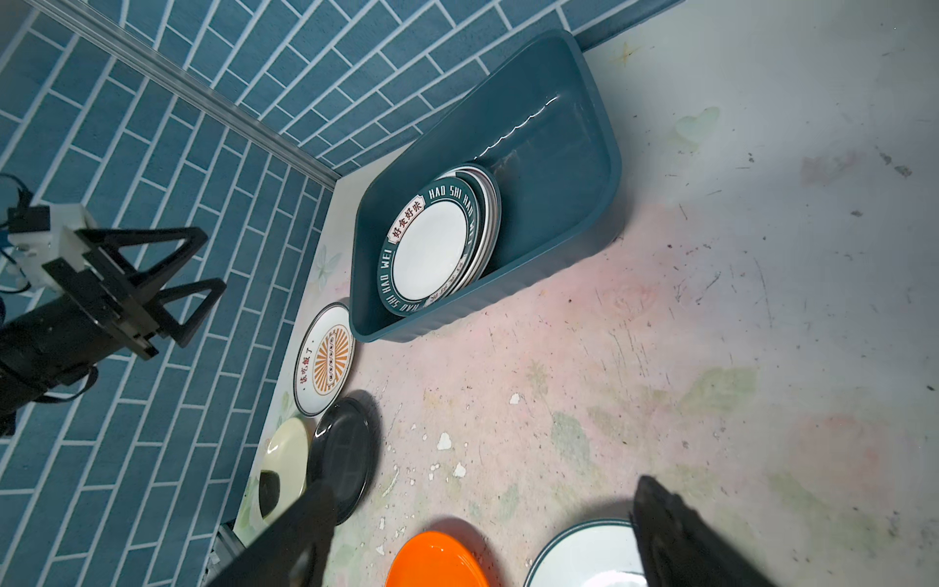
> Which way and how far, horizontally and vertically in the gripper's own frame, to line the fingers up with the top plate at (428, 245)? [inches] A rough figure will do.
2 in left, 2 in down
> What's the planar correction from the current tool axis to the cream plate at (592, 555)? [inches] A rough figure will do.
3 in right, 7 in down
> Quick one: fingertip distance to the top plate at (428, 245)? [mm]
383 mm
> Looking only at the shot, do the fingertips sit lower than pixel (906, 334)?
yes
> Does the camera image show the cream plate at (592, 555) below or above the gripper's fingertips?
below
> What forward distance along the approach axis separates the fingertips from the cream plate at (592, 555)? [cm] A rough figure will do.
8 cm
